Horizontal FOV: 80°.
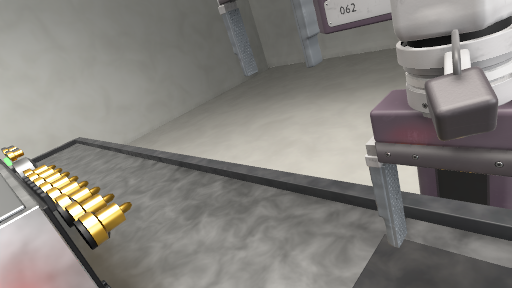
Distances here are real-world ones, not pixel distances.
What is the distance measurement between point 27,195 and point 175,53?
480.4 cm

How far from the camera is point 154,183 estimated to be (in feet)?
3.077

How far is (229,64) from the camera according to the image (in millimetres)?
5578

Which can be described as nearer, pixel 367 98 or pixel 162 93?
pixel 367 98

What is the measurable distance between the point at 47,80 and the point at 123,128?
1061 mm

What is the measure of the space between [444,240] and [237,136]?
283.9cm

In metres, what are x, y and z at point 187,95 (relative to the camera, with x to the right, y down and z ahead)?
(-1.129, -0.799, 5.006)

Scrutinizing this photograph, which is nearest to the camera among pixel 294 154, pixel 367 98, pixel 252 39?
pixel 294 154

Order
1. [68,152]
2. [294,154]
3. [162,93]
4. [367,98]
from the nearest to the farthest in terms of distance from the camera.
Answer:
[68,152] → [294,154] → [367,98] → [162,93]

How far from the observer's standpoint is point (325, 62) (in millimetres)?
5152

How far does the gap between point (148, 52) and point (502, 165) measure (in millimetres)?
4846

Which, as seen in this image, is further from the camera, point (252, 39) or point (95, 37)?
point (252, 39)

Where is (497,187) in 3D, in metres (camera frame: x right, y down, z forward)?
(0.657, 0.118, 0.827)

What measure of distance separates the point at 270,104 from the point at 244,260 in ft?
11.406

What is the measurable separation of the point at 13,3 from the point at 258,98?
10.019 ft

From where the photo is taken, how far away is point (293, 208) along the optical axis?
1.998 ft

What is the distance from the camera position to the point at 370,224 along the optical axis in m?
0.505

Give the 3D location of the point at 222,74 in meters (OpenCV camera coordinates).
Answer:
(-0.604, -1.254, 5.481)

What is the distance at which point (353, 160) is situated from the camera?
2083 millimetres

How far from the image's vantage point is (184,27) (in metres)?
4.888

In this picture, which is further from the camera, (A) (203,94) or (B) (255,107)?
(A) (203,94)

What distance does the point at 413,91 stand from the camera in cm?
20.7

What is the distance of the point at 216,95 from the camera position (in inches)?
213.30
